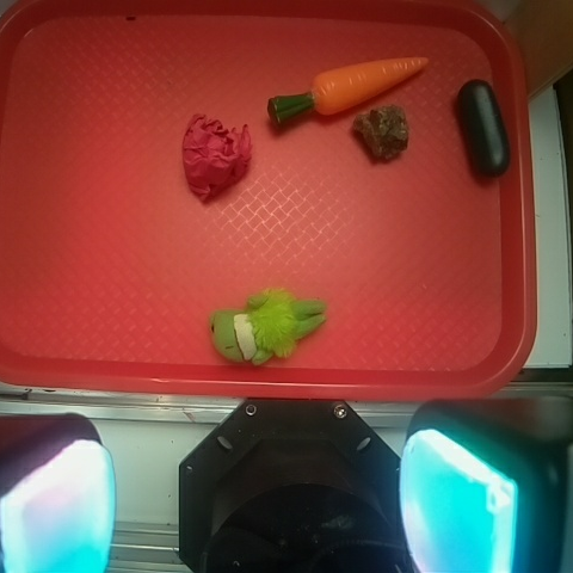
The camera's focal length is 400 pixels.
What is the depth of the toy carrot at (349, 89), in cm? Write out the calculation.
Physical span ≈ 2.6 cm
Endpoints: (342, 68), (354, 104)
Span in the image = √((354 − 342)² + (104 − 68)²) = 38 px
Depth = focal length × physical span ÷ span in the image = 400 × 2.6 ÷ 38 = 27.4 cm
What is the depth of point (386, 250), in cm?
28.3
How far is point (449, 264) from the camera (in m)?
0.28
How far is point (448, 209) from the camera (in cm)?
28.4
